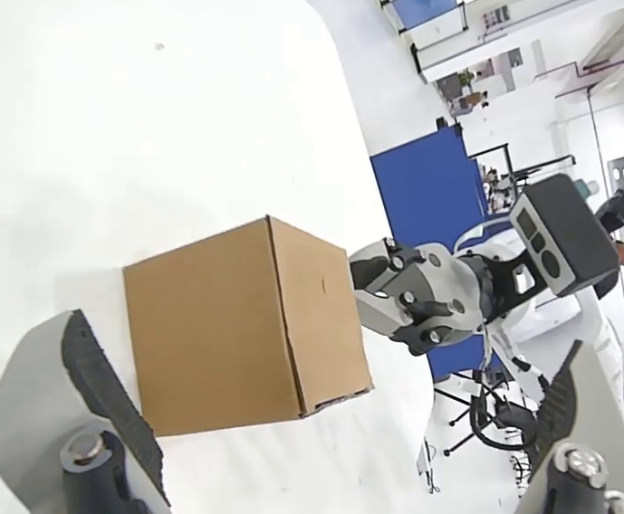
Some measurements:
Prompt: The carton at pixel (244, 327) is how far from the camera? Roughly is fine. Write numbers in words.
Response: eighteen centimetres

Prompt: checking depth order, the surface at (211, 242) or the surface at (542, 317) nearer the camera?
Response: the surface at (211, 242)

Prompt: how far the surface at (403, 195) from the carton at pixel (244, 327)
Roughly is fine. Write numbers in words.
Response: ninety-six centimetres

Prompt: Who is nearer to the camera, the surface at (526, 14) or the surface at (403, 195)?
Response: the surface at (403, 195)

Prompt: Can you tell me which is farther away, the surface at (247, 309) or the surface at (84, 160)?
Response: the surface at (84, 160)

Prompt: Tell me the distance from the viewpoint to the surface at (400, 509). Roughly is fine. Write numbers in words.
Response: forty-two centimetres

Prompt: What's the spatial distance between the surface at (400, 509) and the surface at (247, 309)? Roughly is fine. Write numbers in words.
Response: thirty-seven centimetres

